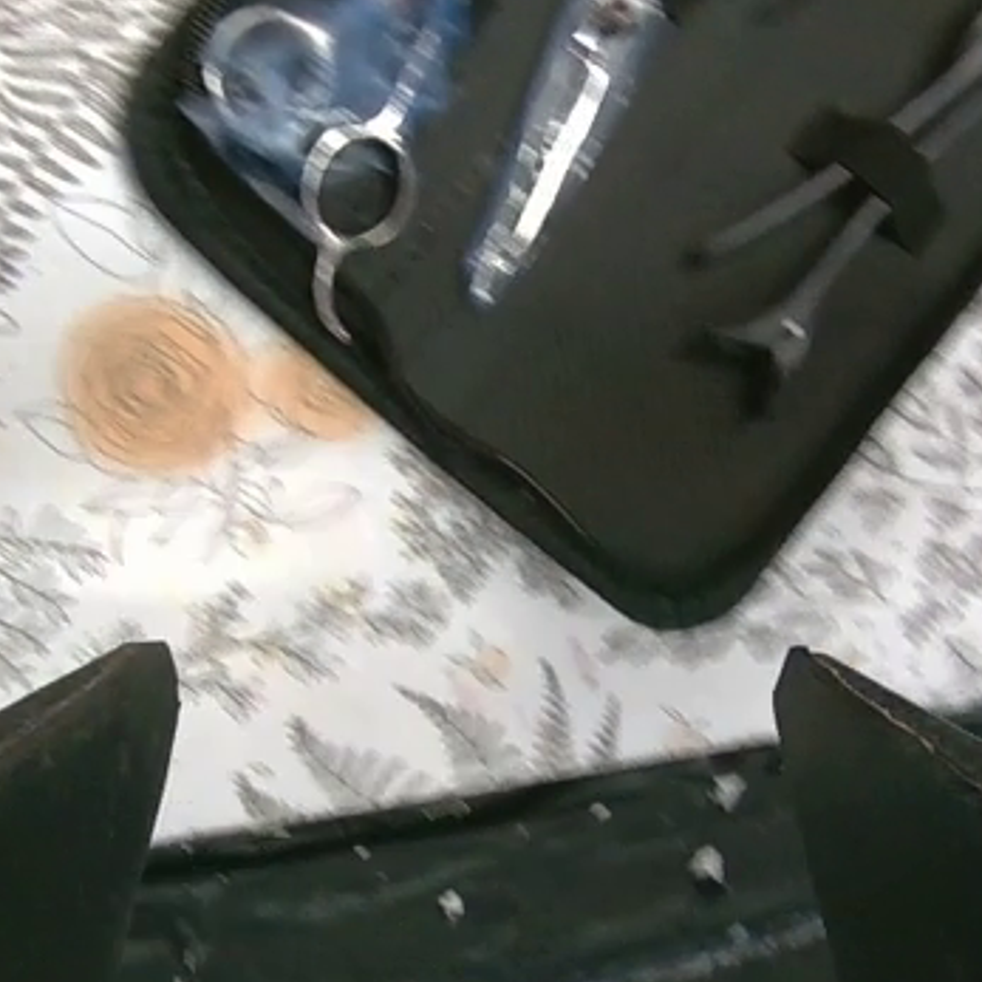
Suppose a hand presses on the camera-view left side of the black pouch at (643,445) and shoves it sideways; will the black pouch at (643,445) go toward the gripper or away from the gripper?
Away from the gripper

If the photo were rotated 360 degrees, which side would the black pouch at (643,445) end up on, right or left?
Right

